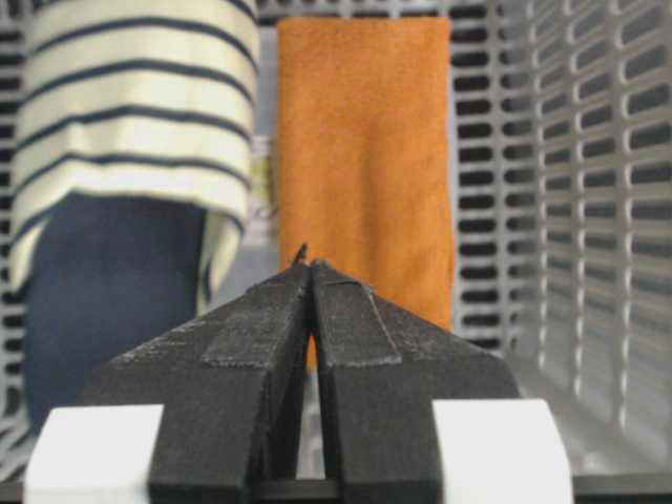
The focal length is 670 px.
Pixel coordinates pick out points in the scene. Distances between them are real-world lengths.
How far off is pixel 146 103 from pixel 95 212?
5.0 centimetres

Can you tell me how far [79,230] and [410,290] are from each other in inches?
5.51

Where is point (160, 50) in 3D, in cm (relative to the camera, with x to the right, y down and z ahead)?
(-6.5, -7.8, 26.3)

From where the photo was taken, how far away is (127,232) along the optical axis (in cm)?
27.4

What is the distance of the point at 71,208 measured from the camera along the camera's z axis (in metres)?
0.272

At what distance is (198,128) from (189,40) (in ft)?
0.118

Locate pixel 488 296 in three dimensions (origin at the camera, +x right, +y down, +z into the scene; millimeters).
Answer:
(81, 24, 328)

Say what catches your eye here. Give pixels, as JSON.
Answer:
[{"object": "cloth", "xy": [362, 158]}, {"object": "slotted basket walls", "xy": [588, 209]}]

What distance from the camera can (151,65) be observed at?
26.2 centimetres

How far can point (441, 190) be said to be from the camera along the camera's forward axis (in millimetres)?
287

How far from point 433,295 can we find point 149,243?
12.1 centimetres

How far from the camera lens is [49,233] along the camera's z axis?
0.273 m

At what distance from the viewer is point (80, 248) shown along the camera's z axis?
0.894 ft

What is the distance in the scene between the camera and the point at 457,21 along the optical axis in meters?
0.315

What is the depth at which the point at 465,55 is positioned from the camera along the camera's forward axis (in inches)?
12.42
